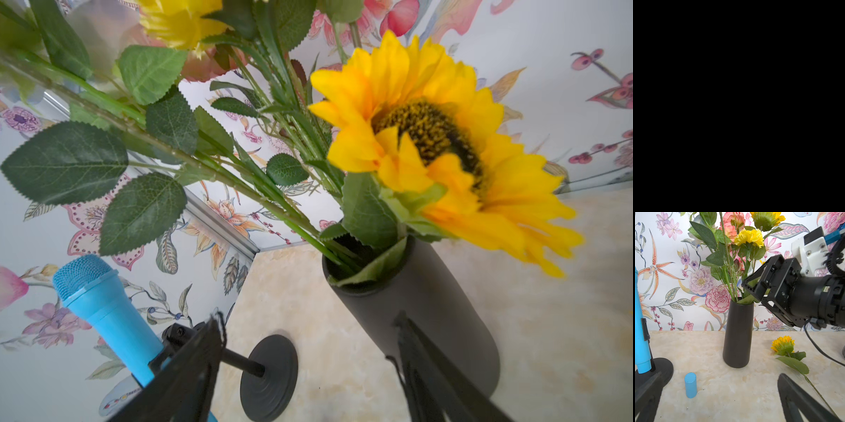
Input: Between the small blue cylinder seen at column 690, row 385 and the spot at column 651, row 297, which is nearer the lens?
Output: The small blue cylinder seen at column 690, row 385.
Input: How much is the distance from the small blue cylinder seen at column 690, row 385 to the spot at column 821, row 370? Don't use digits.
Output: Forty-three centimetres.
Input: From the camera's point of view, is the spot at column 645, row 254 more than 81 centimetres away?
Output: No.
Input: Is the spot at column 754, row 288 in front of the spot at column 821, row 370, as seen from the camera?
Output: Yes.
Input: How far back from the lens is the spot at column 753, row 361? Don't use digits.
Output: Forty-five centimetres.
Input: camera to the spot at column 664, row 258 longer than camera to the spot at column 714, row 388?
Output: Yes.
